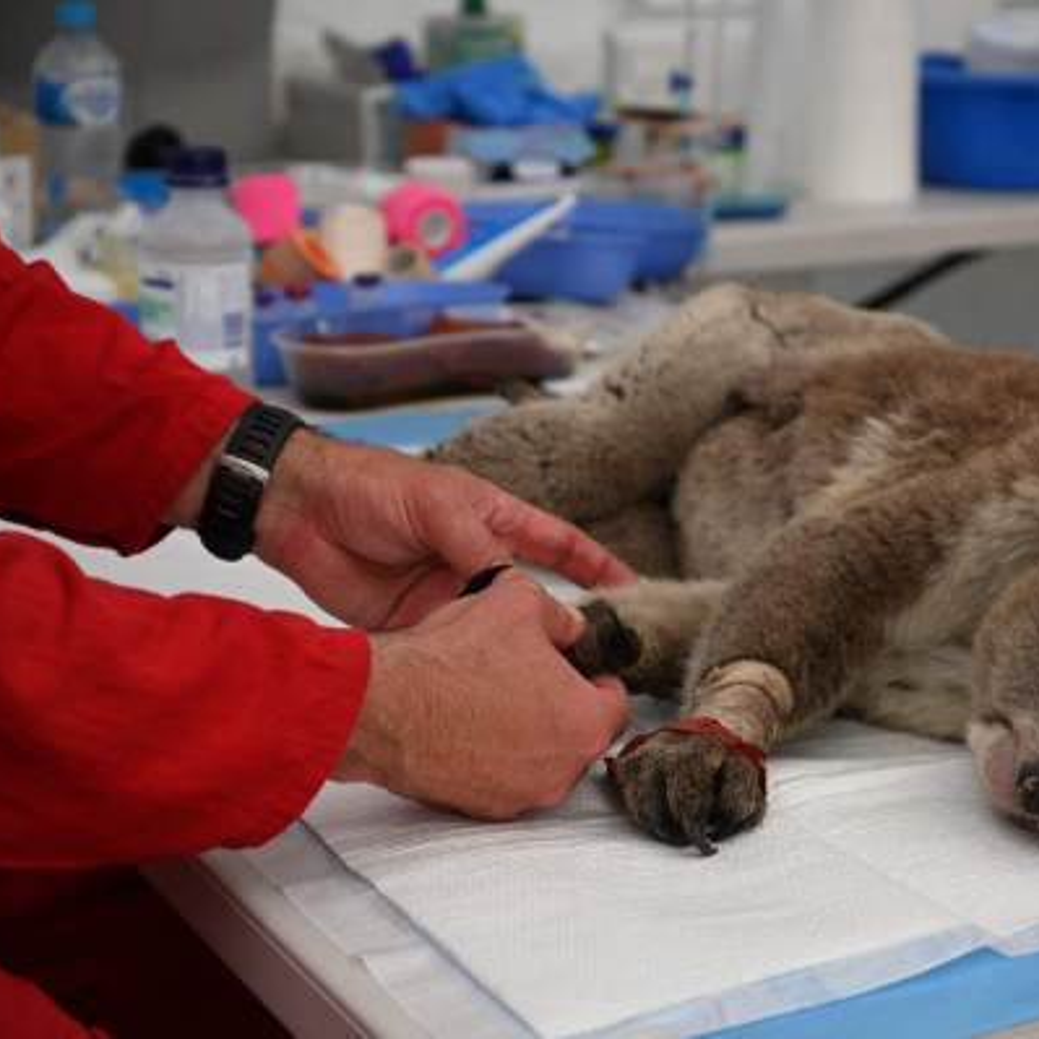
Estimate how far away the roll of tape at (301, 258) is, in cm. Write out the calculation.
Opposite edges: (257, 273), (343, 274)
Physical size ≈ 12.8 cm
Size in the image = √((343 - 257)² + (274 - 273)²) = 86 px
Focal length ≈ 1730 px
Depth = focal length × physical size / size in the image = 1730 × 12.8 / 86 = 257.5 cm
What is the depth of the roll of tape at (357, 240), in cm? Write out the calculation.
Opposite edges: (352, 202), (352, 277)
Physical size ≈ 11.7 cm
Size in the image = 277 - 202 = 75 px
Depth = focal length × physical size / size in the image = 1730 × 11.7 / 75 = 269.9 cm
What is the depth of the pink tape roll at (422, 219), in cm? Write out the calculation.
Opposite edges: (380, 212), (464, 213)
Physical size ≈ 13.6 cm
Size in the image = √((464 - 380)² + (213 - 212)²) = 84 px
Depth = focal length × physical size / size in the image = 1730 × 13.6 / 84 = 280.1 cm
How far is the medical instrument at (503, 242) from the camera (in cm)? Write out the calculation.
Opposite edges: (438, 278), (577, 202)
Physical size ≈ 24.8 cm
Size in the image = √((577 - 438)² + (278 - 202)²) = 158 px
Depth = focal length × physical size / size in the image = 1730 × 24.8 / 158 = 271.5 cm
